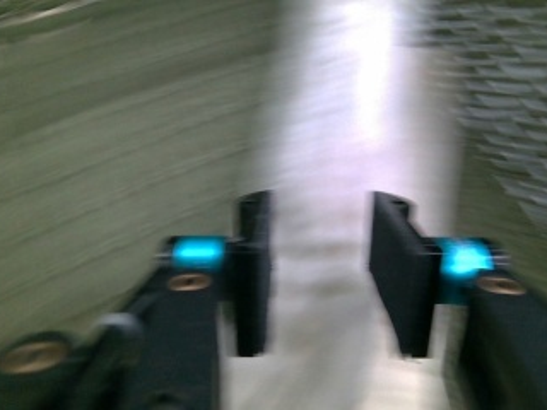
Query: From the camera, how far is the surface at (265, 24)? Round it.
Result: roughly 23 cm
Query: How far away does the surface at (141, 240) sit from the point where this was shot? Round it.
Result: roughly 18 cm
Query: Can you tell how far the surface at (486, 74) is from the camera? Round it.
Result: roughly 20 cm
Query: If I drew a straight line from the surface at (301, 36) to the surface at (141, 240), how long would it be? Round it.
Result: roughly 15 cm
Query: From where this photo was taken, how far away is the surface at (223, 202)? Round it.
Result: roughly 18 cm
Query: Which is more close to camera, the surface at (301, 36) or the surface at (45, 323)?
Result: the surface at (45, 323)
